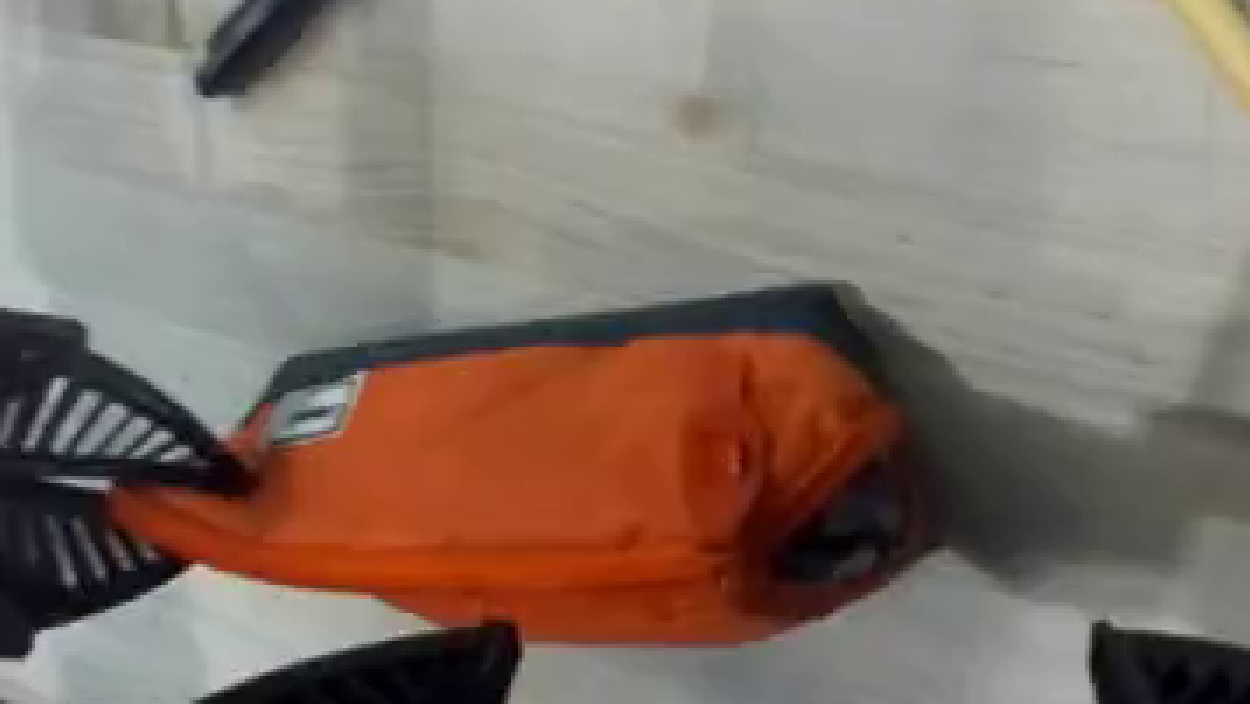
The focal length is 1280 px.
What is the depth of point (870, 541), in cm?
29.6
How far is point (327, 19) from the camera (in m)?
0.387
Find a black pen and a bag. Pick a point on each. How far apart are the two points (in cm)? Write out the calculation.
Black pen: at (281, 1), depth ≈ 38.0 cm
Bag: at (610, 481), depth ≈ 28.2 cm
Gap in the image plane ≈ 18.4 cm
Depth gap = 38.0 − 28.2 = 9.8 cm
Distance = √(gap in the image plane² + depth gap²) = √(18.4² + 9.8²) = 20.8 cm
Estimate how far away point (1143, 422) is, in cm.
30.6
